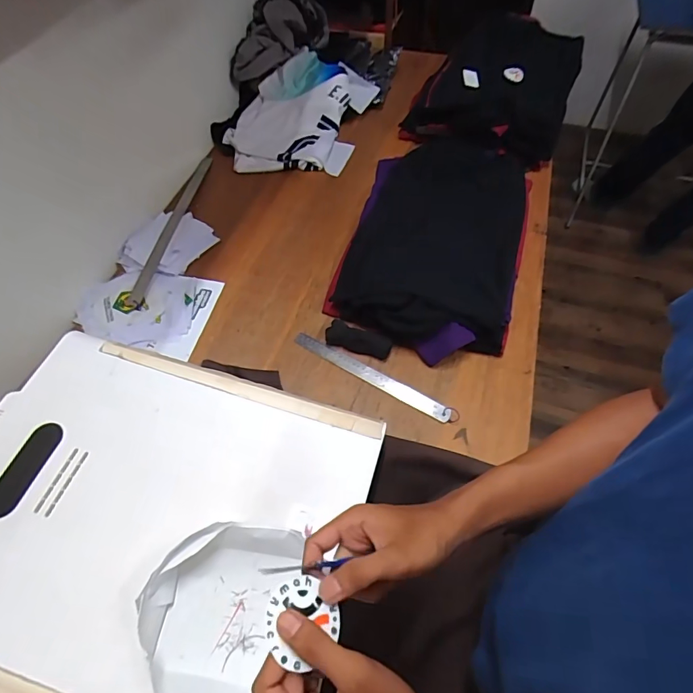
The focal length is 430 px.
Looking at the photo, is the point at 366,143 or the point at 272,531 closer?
the point at 272,531

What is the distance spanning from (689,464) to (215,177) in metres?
1.122

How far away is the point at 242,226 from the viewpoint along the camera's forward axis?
3.339ft

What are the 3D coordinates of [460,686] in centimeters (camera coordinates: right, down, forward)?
(14.3, 42.6, 54.1)

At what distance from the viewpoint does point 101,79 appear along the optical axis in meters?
1.114

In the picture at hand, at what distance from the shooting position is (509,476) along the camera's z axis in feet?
1.266

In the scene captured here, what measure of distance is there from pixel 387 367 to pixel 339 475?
0.310m

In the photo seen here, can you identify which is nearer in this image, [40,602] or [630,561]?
[630,561]

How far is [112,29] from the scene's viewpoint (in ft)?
3.410

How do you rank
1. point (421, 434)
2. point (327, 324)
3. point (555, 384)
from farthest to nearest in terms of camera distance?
point (555, 384) → point (327, 324) → point (421, 434)

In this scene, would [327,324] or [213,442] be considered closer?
[213,442]

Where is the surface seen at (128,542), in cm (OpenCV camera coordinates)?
(-25.2, 22.6, 49.9)

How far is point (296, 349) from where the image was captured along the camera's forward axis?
0.830m

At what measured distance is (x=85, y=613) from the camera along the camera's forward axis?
0.460m

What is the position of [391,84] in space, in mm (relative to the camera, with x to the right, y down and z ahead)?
(136, -789, 1300)

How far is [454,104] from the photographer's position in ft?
3.619

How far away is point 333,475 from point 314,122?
0.987 meters

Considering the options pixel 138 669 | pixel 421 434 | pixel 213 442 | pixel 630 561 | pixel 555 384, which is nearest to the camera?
pixel 630 561

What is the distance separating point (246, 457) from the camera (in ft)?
1.828

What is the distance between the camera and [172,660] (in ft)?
1.458

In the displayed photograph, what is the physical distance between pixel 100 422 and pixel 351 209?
75.2 cm

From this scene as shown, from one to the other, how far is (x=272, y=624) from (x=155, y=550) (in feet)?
0.831

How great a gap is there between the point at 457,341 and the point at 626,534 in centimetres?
50.6
